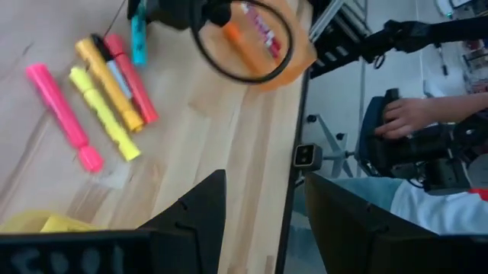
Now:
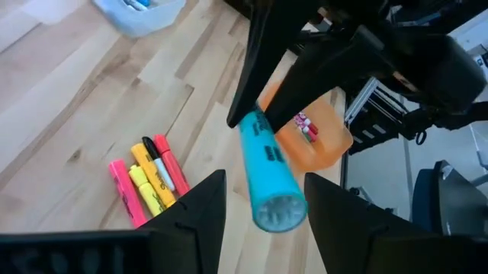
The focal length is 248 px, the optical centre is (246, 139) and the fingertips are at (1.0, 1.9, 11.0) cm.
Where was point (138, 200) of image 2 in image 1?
[73, 114]
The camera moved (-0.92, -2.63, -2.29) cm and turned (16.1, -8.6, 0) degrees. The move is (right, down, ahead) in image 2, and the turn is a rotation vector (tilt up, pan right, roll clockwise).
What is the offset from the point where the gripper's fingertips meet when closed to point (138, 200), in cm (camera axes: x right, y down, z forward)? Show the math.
Same point in image 1: (73, 114)
Lens distortion: small
Without the rotation = (73, 114) rotated by (-16.1, 8.6, 0) degrees = (122, 184)
Shift in x = 122 − 138 = -16 px
Pixels from centre = 122 − 246 = -124 px
Depth = (focal length × move right − pixels from centre × move ahead) ÷ shift = (248 × (-0.92) − (-124) × (-2.29)) ÷ (-16) = (-228.16 − 283.96) ÷ (-16) = -512.12 ÷ (-16) = 32.0 cm
Right of the camera = (x − centre x) × depth ÷ focal length = (138 − 246) × 32.0 ÷ 248 = -13.9 cm
Down from the camera = (y − centre y) × depth ÷ focal length = (200 − 139) × 32.0 ÷ 248 = 7.9 cm
From the fingertips = (right, down, depth) − fingertips = (-13.9, 7.9, 32.0) − (1.0, 1.9, 11.0) = (-14.9, 6.0, 21.0) cm
Between the fingers? no
